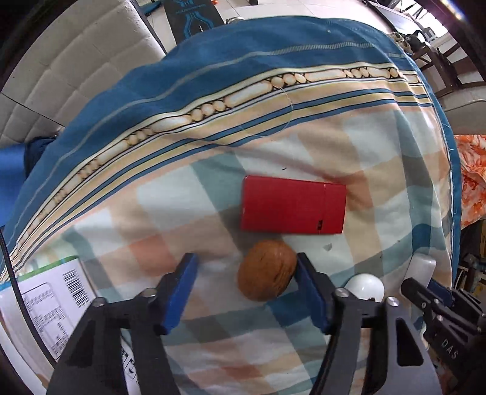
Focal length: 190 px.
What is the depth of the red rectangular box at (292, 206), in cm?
11.5
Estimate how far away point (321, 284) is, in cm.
8.1
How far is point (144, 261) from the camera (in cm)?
11.7
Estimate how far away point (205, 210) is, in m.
0.12
